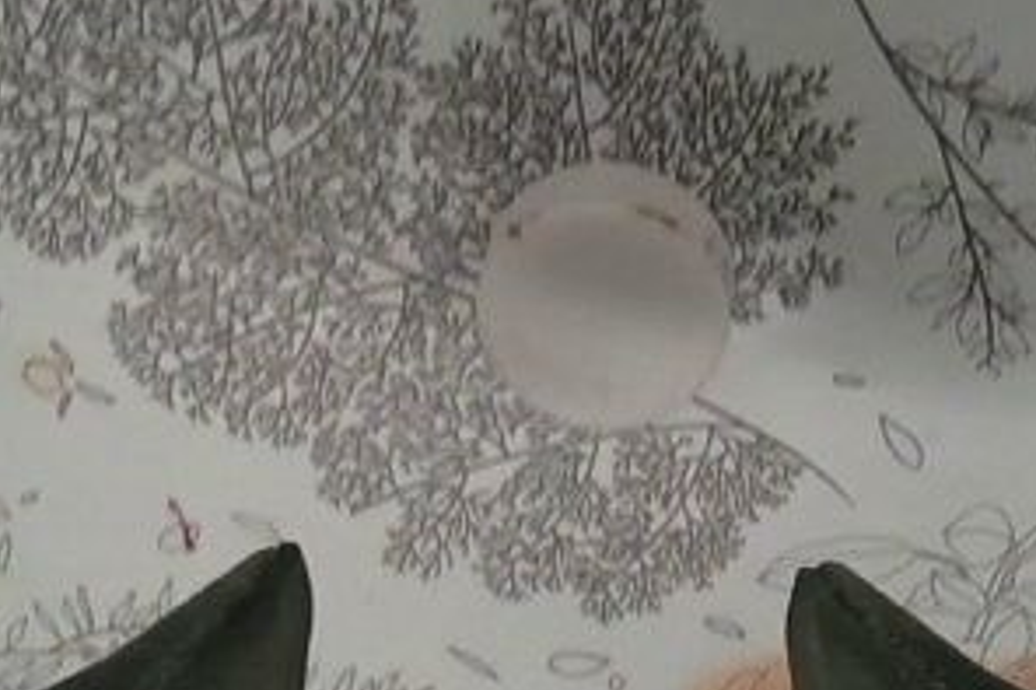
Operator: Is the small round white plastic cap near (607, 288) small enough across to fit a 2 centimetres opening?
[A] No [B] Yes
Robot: [A] No
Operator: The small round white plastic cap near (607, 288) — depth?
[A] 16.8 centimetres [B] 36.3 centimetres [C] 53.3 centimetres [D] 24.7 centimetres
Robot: [A] 16.8 centimetres
